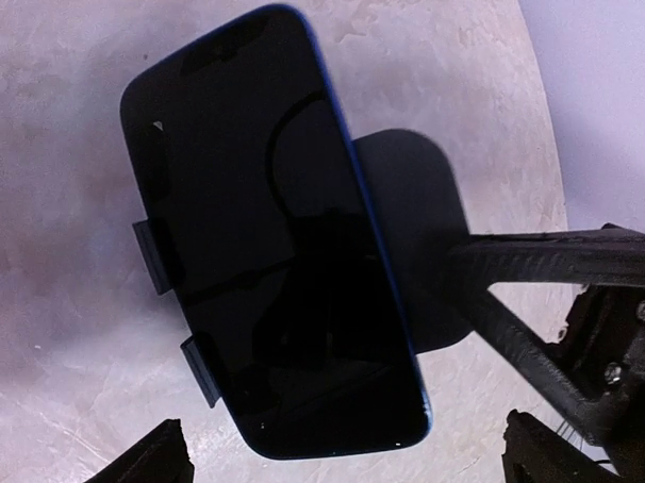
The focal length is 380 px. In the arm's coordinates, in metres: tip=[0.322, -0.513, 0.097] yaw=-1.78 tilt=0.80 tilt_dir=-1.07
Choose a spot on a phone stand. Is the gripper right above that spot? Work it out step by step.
Phone stand: pixel (408, 172)
Spot straight below the gripper: (293, 412)
Offset right in the picture ≈ 0.017 m
Offset up in the picture ≈ 0.073 m
Picture right, in the arm's axes = (cos(yaw), sin(yaw)) = (cos(-1.78), sin(-1.78)) = (-0.208, -0.978)
Picture up, in the arm's axes = (-sin(yaw), cos(yaw)) = (0.978, -0.208)
Move = offset right × picture right + offset up × picture up = 0.017 × (-0.208, -0.978) + 0.073 × (0.978, -0.208) = (0.068, -0.032) m
Target = tip + move = (0.322, -0.513) + (0.068, -0.032) = (0.390, -0.545) m
Distance to move = √(0.068² + (-0.032)²) = 0.075 m
Lined up (within 0.02 m)? 0.075 ≥ 0.02, so no
